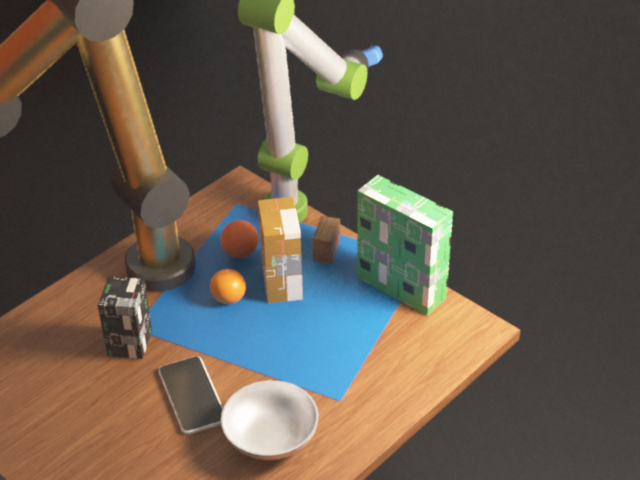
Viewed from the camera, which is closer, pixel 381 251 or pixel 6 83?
pixel 6 83

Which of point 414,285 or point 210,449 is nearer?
point 210,449

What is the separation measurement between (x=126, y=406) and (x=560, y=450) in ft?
3.716

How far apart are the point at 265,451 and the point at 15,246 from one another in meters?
1.563

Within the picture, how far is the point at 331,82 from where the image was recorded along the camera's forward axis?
2218mm

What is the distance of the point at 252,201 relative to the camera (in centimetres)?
242.4

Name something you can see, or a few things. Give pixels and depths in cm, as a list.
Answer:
- phone (191, 394): 202.4 cm
- ball (239, 238): 224.3 cm

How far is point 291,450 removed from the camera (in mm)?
1883

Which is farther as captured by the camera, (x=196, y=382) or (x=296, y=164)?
(x=296, y=164)

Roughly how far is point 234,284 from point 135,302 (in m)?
0.211

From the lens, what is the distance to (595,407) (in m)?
2.808

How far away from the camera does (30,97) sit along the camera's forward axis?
12.517ft

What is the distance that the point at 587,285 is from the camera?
3121mm

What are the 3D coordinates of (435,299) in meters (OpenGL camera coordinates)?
(0.209, -0.108, -2.163)

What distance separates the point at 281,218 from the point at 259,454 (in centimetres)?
44.7

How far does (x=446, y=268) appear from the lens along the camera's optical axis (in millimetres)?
2141

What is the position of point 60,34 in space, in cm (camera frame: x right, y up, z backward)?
(-40.2, 31.8, -185.4)

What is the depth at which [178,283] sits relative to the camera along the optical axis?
7.296ft
